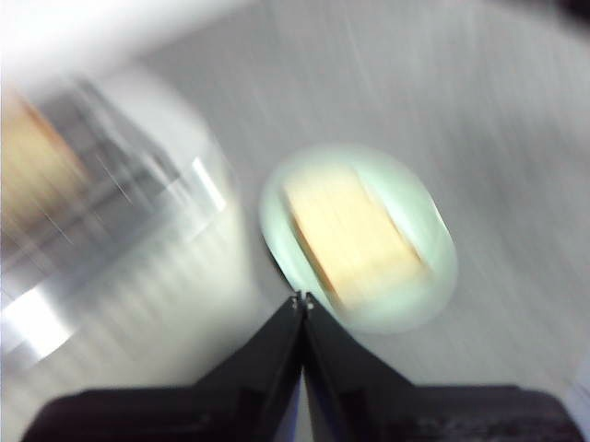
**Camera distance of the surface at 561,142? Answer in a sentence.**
Seen from the camera, the surface at 561,142 lies at a depth of 60.7 cm.

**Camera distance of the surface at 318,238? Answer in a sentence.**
Seen from the camera, the surface at 318,238 lies at a depth of 47.4 cm.

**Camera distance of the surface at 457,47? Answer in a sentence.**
Seen from the camera, the surface at 457,47 lies at a depth of 76.0 cm.

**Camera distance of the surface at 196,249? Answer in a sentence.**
Seen from the camera, the surface at 196,249 lies at a depth of 30.8 cm.

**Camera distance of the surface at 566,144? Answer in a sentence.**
Seen from the camera, the surface at 566,144 lies at a depth of 60.5 cm.

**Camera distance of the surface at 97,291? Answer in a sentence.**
Seen from the camera, the surface at 97,291 lies at a depth of 25.5 cm.

